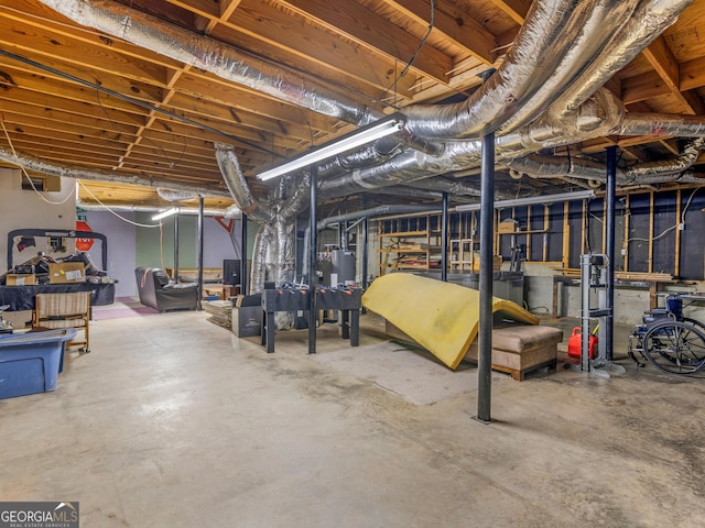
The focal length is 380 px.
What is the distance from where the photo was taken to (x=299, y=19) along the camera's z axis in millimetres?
2498

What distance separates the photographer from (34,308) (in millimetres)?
4152

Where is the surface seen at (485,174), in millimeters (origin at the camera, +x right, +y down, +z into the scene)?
(975, -660, 2760)

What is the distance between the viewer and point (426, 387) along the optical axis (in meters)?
3.36

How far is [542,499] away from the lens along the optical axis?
182cm

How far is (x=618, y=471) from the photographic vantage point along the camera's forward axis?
6.81 feet

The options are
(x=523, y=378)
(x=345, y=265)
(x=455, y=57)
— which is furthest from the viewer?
(x=345, y=265)

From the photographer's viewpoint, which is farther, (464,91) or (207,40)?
(464,91)

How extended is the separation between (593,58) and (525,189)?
558 centimetres

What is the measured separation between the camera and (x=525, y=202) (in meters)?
5.79

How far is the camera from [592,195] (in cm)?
486

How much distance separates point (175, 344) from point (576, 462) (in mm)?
4516

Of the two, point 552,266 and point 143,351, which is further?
point 552,266

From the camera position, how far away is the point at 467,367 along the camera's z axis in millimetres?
3990

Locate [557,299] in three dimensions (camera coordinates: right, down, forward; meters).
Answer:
(3.99, 0.69, 7.29)

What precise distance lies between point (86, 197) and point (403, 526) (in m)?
9.94

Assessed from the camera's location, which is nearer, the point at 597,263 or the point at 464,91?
the point at 464,91

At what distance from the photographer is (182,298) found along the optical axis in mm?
7809

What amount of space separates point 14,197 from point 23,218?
34 cm

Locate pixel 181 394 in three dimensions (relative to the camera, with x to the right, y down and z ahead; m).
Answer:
(-1.44, 1.10, 3.16)

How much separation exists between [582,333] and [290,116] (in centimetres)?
380

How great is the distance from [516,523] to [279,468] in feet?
3.92

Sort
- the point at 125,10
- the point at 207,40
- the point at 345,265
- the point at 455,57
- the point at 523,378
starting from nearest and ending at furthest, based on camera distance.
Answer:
the point at 125,10, the point at 207,40, the point at 455,57, the point at 523,378, the point at 345,265
